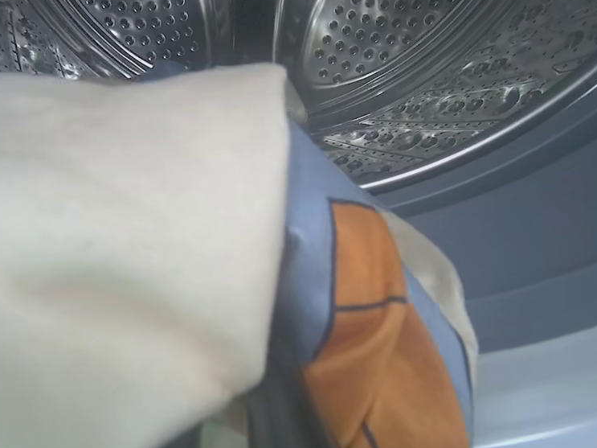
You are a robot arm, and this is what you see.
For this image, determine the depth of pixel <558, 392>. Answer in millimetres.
The depth is 140 millimetres.
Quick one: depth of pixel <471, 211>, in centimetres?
Maybe 14.0 centimetres.
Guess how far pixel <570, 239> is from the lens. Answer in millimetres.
119 millimetres or so.
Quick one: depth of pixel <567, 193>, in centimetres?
12.5 centimetres, roughly.
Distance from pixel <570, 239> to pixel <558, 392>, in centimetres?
Somewhere around 5.4 centimetres.
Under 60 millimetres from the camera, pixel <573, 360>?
No
